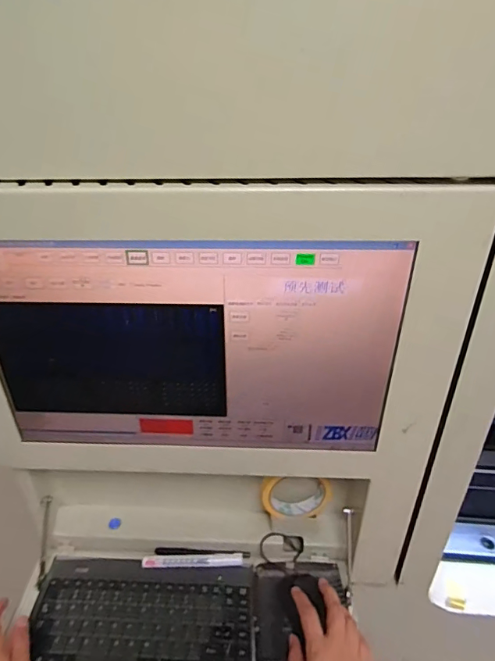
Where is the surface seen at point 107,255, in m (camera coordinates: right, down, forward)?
(-0.125, -0.067, 0.383)

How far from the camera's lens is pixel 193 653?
55.4cm

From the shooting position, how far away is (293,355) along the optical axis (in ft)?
1.447

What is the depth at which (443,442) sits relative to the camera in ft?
1.638

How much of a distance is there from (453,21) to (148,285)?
0.578m

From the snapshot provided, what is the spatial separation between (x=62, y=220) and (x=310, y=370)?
10.80 inches

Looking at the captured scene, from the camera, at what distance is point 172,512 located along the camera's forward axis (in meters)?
0.763

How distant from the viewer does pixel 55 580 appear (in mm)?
618

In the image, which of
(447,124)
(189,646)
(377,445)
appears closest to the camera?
(377,445)

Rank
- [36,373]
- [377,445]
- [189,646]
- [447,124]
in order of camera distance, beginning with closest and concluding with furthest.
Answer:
[36,373] → [377,445] → [189,646] → [447,124]

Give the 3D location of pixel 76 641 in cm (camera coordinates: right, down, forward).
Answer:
(-21.2, 37.9, 56.2)

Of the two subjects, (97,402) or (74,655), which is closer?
(97,402)

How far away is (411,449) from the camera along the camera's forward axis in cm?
50.3

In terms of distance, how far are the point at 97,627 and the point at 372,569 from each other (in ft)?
1.191

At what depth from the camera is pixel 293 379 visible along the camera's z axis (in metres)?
0.460

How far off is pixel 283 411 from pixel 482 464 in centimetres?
73.8

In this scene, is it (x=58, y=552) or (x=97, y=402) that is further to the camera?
(x=58, y=552)

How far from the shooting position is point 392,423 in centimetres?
48.7

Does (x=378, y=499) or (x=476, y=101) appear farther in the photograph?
(x=476, y=101)

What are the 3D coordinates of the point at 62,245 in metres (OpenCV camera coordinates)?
(-0.165, -0.076, 0.381)

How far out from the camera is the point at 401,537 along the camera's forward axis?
1.945 ft

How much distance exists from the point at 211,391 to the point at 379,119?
0.513m

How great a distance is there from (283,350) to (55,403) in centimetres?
25.7
